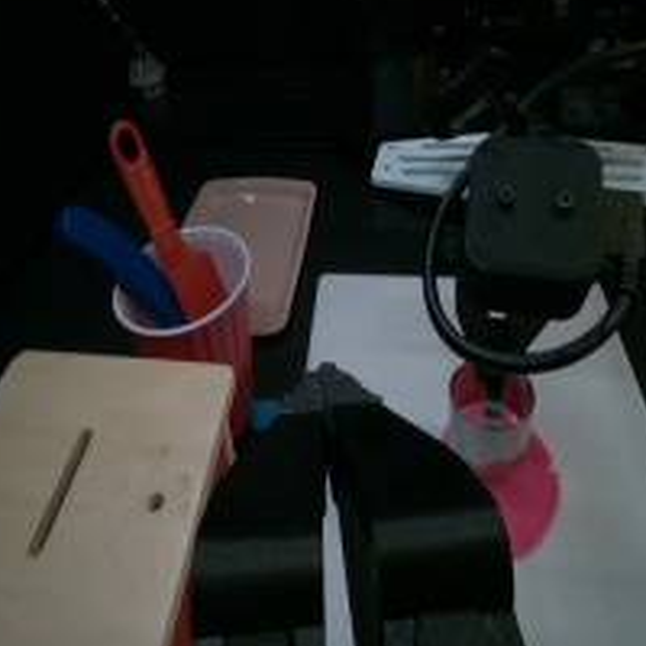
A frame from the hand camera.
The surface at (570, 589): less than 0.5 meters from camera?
yep
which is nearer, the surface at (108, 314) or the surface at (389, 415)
the surface at (389, 415)
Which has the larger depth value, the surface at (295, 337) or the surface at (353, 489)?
the surface at (295, 337)
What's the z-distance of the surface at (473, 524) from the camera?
0.074 meters
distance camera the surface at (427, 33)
0.667 meters
